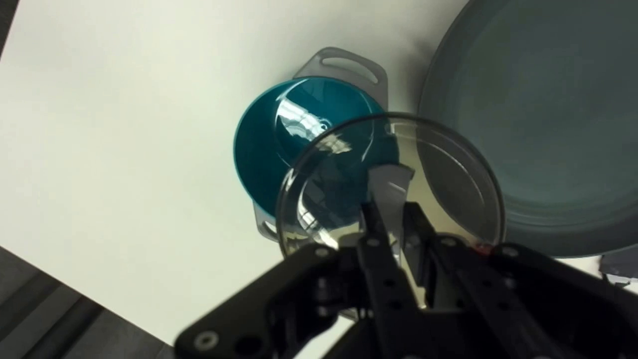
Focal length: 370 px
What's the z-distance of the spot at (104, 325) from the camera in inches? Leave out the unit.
33.3
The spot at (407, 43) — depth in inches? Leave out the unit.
11.4
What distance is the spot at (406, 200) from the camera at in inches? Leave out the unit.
7.2
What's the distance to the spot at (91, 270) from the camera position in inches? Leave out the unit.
17.0
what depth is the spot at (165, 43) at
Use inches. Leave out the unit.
12.1
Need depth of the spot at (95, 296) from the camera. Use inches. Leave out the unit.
17.7
